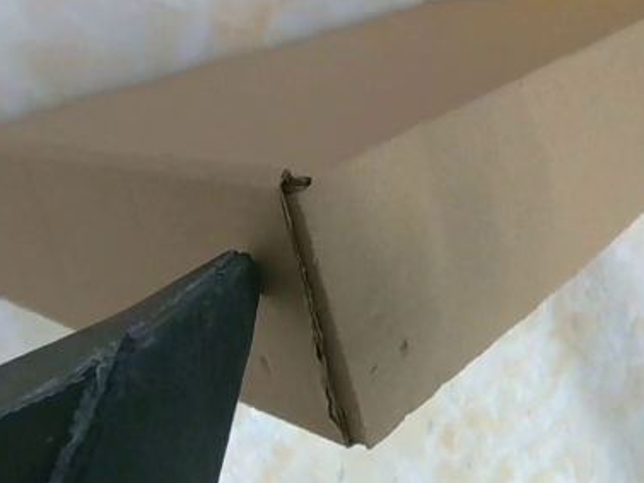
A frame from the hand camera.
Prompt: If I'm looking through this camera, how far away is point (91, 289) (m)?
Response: Roughly 0.223 m.

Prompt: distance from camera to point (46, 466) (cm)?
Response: Around 8.5 cm.

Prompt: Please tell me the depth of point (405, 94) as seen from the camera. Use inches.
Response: About 7.5 in from the camera.

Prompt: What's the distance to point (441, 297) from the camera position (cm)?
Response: That's 16.9 cm.

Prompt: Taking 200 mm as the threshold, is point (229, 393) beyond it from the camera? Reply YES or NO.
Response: NO.

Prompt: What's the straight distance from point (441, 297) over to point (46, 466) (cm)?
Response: They're about 10.1 cm apart.

